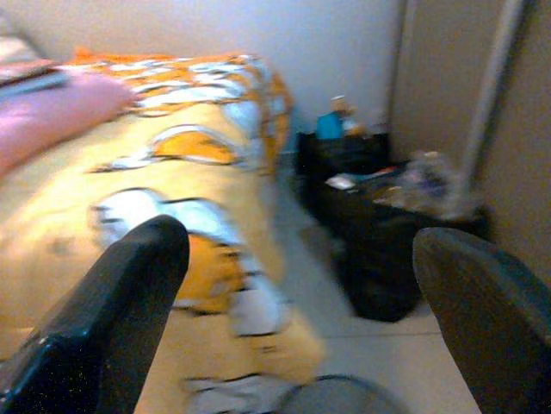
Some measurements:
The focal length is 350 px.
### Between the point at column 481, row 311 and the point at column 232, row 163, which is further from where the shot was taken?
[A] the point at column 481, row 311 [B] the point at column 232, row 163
B

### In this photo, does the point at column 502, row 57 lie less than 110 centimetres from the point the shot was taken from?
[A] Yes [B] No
A

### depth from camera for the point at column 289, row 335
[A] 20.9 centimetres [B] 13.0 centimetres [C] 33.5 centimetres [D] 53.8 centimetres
D

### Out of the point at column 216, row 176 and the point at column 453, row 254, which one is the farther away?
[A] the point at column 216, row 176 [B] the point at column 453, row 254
A

